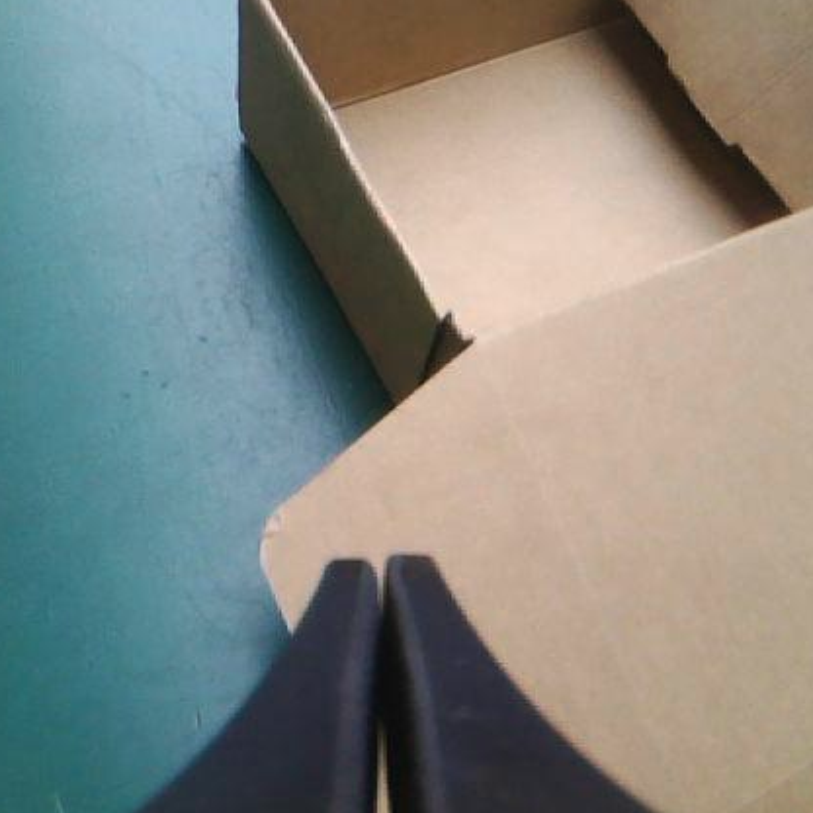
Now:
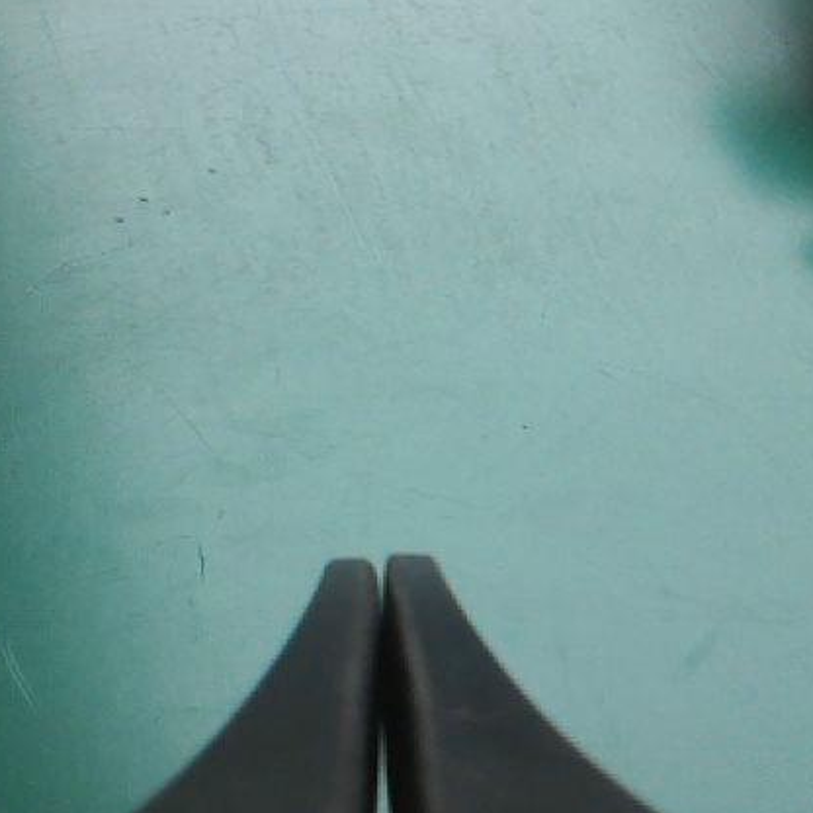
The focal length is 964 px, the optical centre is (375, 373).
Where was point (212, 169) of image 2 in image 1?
[203, 336]
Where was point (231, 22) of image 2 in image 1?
[218, 170]
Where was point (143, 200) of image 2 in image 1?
[145, 373]
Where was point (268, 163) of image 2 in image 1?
[251, 327]
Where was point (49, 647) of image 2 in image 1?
[87, 797]
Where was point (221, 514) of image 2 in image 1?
[213, 678]
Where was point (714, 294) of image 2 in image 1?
hidden
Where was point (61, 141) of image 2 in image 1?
[74, 313]
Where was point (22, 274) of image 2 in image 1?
[48, 455]
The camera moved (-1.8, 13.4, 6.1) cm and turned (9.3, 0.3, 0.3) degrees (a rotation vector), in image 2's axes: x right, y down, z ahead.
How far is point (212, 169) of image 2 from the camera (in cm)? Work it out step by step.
In image 1: (203, 336)
Lens distortion: small
Without the rotation = (203, 336) rotated by (-9.3, -0.3, -0.3) degrees = (197, 494)
Shift in y = 494 - 169 = 325 px
Pixels from centre = 494 - 373 = 121 px
Depth = (focal length * move down - pixels from centre * move ahead) / shift = (964 * 13.4 - 121 * 6.1) / 325 = (12917.6 - 738.1) / 325 = 12179.5 / 325 = 37.5 cm
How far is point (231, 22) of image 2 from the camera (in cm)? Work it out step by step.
In image 1: (218, 170)
Lens distortion: small
Without the rotation = (218, 170) rotated by (-9.3, -0.3, -0.3) degrees = (215, 330)
Shift in y = 330 - 22 = 308 px
Pixels from centre = 330 - 373 = -43 px
Depth = (focal length * move down - pixels from centre * move ahead) / shift = (964 * 13.4 - (-43) * 6.1) / 308 = (12917.6 - (-262.3)) / 308 = 13179.9 / 308 = 42.8 cm
